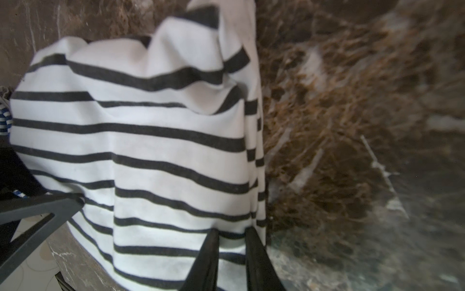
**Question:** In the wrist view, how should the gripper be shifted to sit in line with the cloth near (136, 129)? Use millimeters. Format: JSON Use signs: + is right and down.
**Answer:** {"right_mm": -51, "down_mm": -56}

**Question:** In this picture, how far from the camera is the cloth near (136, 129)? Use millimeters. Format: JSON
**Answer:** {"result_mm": 86}

